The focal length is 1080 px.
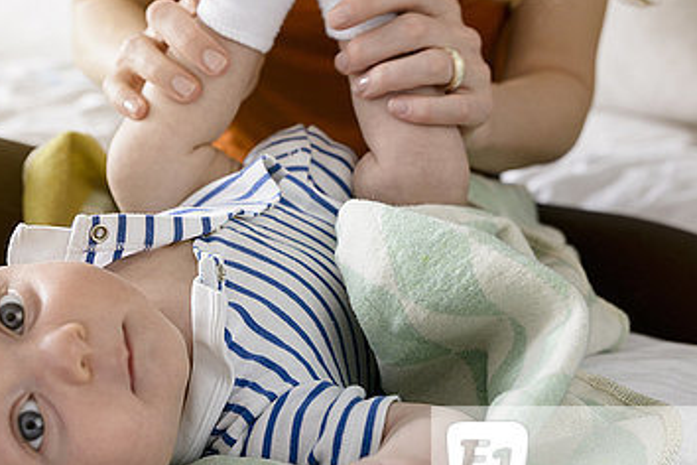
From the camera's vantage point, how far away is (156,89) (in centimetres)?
90

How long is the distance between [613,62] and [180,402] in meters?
1.62

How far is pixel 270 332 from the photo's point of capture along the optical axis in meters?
0.73

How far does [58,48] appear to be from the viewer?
7.54ft

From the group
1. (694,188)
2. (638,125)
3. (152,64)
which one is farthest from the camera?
(638,125)

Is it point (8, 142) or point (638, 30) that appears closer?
point (8, 142)

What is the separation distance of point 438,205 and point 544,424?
0.96 ft

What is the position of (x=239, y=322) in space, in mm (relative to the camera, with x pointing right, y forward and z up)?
(-74, 723, -60)

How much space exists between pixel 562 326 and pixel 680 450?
0.10 m

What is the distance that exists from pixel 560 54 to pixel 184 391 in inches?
27.9

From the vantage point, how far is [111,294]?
66 centimetres

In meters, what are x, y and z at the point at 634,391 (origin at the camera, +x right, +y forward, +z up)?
(0.19, 0.73, -0.11)

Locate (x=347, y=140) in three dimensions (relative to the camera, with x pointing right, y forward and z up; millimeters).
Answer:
(-1, 1186, 100)

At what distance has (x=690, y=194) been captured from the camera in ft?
4.90

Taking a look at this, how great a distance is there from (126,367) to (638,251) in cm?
63

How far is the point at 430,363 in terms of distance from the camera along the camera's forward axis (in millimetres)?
758

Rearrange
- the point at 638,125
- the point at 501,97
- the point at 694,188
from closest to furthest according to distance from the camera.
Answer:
the point at 501,97 → the point at 694,188 → the point at 638,125

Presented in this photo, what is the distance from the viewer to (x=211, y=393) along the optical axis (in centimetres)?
68

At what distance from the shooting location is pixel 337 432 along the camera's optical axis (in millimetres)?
645

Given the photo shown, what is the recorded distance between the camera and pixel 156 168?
3.03ft

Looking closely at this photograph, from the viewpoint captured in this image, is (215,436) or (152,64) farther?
(152,64)

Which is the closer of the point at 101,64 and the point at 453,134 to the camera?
the point at 453,134

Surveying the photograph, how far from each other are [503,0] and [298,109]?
0.26m
